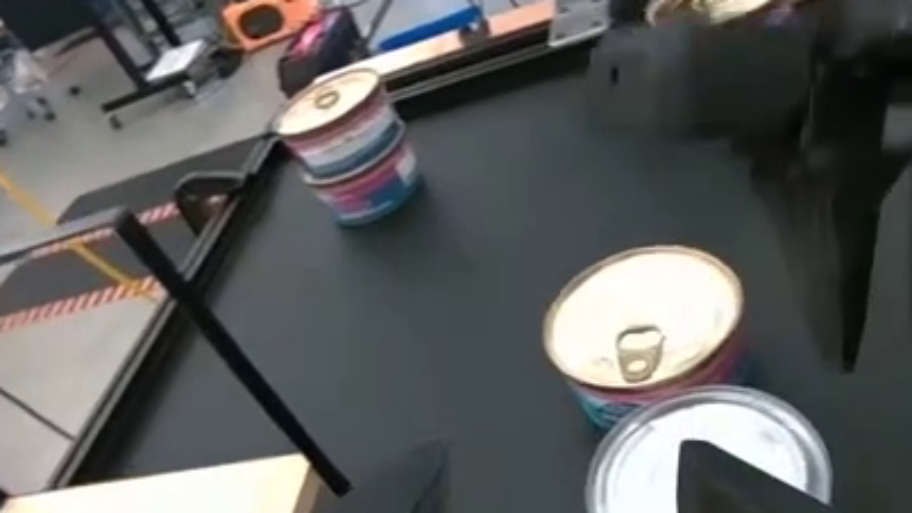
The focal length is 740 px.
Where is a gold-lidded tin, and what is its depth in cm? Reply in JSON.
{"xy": [640, 323], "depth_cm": 32.0}
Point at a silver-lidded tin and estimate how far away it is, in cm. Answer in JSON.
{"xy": [742, 418], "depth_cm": 27.7}
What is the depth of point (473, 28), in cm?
74.6
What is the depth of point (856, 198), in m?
0.205
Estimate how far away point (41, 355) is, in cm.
254.5
